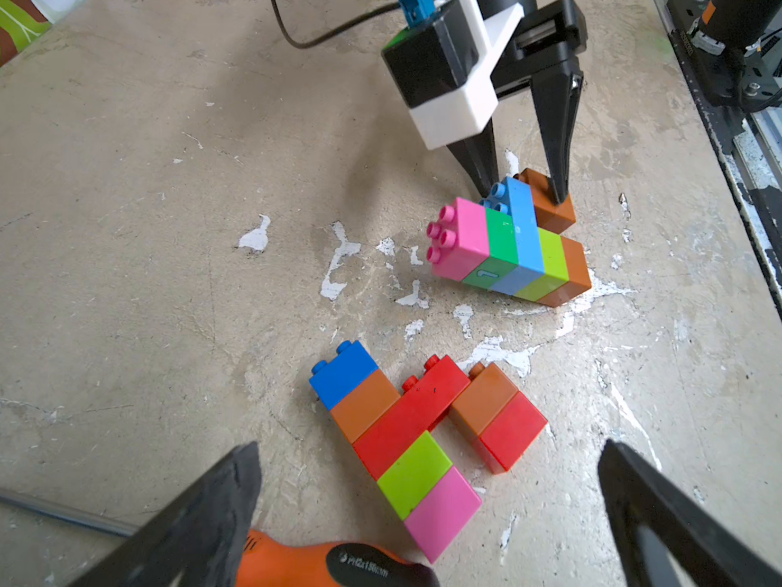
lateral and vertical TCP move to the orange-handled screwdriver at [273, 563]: Left 0.069 meters; down 0.090 meters
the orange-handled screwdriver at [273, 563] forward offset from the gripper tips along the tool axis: 0.020 meters
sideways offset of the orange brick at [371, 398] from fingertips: Left 0.031 meters
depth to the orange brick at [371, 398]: 0.180 meters
